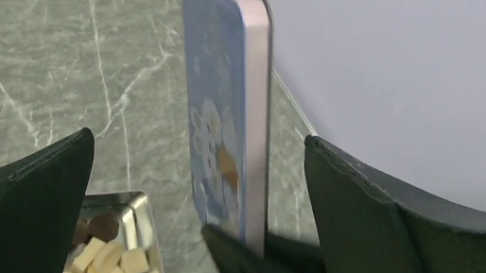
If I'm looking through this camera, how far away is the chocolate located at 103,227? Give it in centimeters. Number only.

40.3

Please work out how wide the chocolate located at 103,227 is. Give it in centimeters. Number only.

3.2

